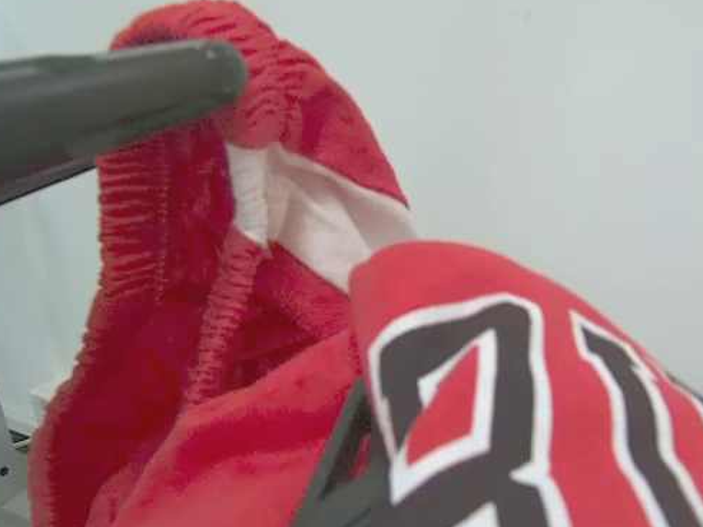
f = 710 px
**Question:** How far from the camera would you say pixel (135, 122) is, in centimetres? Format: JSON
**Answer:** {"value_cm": 11.9}

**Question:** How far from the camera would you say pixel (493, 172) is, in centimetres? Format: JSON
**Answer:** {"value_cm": 58.5}

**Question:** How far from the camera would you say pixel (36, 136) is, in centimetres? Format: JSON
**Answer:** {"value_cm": 11.1}

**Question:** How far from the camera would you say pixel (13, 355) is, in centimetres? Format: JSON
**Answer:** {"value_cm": 87.9}

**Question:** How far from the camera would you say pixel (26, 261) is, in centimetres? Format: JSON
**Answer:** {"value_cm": 84.1}

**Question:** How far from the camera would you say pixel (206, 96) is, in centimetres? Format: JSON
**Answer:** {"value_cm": 12.6}

